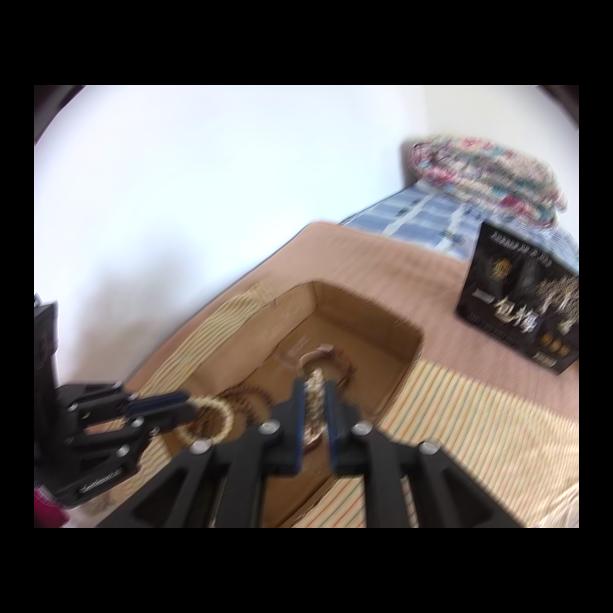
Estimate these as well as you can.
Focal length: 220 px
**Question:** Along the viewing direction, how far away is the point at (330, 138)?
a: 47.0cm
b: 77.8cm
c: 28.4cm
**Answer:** a

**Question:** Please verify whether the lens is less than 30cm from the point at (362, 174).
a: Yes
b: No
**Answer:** b

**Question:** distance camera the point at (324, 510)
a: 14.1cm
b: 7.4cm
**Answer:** a

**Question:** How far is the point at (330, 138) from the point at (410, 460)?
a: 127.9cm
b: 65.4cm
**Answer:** b

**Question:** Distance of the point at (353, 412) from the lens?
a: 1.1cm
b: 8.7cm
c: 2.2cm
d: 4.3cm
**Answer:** b

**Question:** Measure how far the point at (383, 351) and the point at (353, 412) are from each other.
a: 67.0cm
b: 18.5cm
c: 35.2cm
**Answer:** b

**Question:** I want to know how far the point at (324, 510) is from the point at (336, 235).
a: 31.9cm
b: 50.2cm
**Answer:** b

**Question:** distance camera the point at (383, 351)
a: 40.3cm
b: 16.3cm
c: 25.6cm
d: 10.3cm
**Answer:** c

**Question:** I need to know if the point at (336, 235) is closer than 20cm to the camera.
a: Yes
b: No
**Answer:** b

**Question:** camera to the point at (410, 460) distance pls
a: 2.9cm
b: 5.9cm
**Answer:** b

